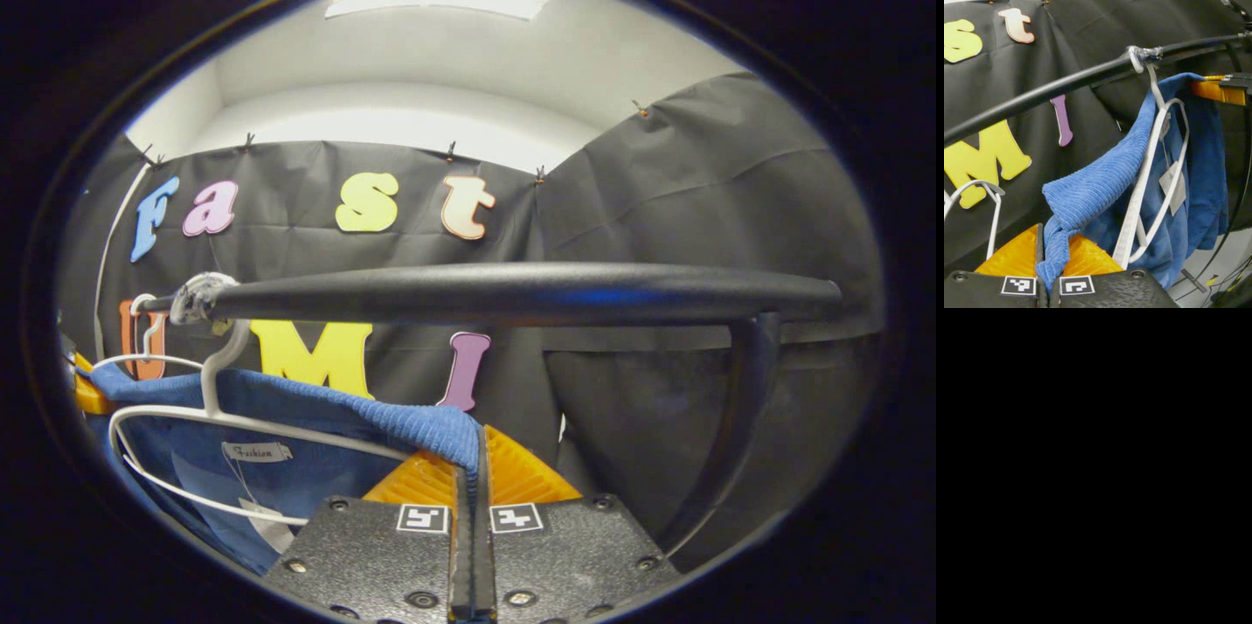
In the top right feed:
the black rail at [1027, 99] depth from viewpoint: 15.4 cm
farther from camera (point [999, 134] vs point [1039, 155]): point [1039, 155]
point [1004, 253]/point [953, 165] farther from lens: point [953, 165]
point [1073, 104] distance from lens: 83.1 cm
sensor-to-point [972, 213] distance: 47.5 cm
